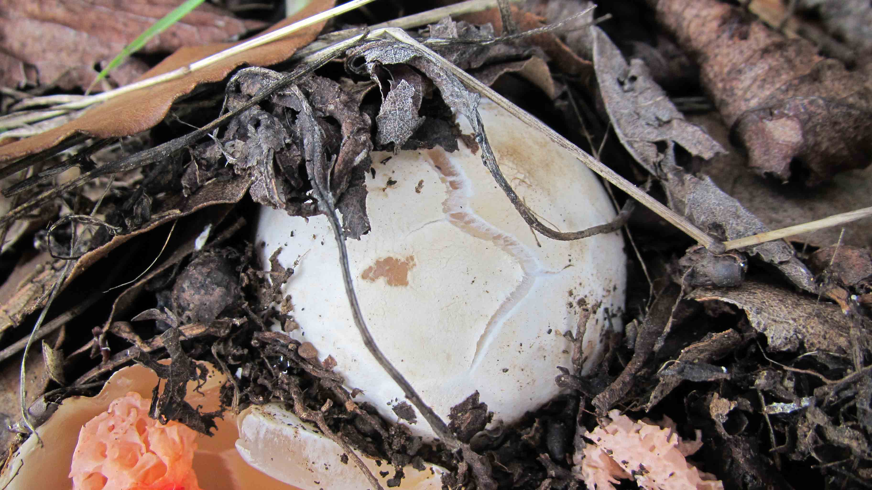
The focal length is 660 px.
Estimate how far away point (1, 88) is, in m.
0.109
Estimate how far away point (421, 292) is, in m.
0.080
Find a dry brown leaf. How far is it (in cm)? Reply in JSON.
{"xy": [787, 317], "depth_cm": 7.9}
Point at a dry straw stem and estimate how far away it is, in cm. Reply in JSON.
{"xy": [567, 146], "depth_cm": 8.1}
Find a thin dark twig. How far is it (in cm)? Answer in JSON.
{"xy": [340, 240], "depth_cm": 6.8}
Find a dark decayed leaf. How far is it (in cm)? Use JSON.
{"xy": [670, 127], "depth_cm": 9.4}
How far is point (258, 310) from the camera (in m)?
0.086
